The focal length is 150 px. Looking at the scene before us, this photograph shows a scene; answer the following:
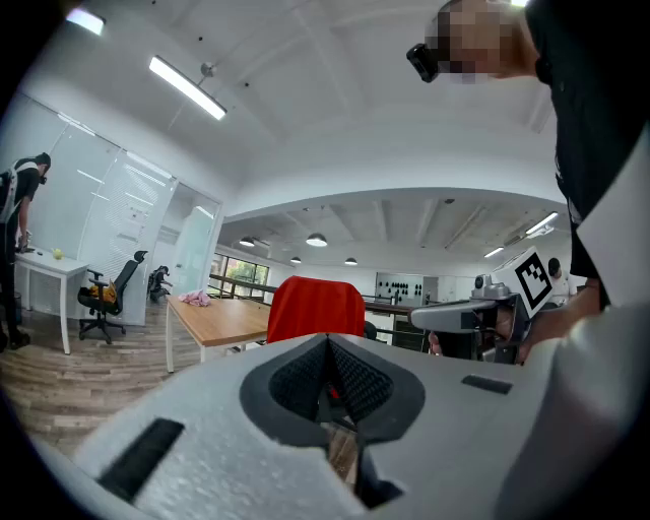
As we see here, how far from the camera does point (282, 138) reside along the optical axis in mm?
2509

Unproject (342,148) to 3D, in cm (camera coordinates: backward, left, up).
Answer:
(-197.0, -25.8, 162.7)

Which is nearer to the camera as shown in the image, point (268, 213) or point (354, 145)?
point (354, 145)

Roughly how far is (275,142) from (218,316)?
3.197 metres

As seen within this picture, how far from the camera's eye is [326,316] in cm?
54.5

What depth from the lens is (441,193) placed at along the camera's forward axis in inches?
53.29

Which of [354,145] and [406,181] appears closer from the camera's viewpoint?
[406,181]

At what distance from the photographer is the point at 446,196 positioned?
4.510 feet

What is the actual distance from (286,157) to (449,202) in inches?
127.42

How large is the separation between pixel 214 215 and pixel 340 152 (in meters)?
2.605

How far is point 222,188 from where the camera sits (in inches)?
104.58

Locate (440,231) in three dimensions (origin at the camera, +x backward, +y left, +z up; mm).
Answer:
(-4951, -4334, 1052)

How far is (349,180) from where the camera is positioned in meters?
1.759

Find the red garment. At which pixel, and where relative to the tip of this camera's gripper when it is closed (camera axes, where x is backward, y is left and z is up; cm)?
[314,307], offset (-46.5, 5.0, -13.4)

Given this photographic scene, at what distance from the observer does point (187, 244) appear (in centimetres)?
235.2

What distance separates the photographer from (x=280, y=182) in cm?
232.3

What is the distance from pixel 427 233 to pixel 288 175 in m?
5.573

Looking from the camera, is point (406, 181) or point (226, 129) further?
point (226, 129)
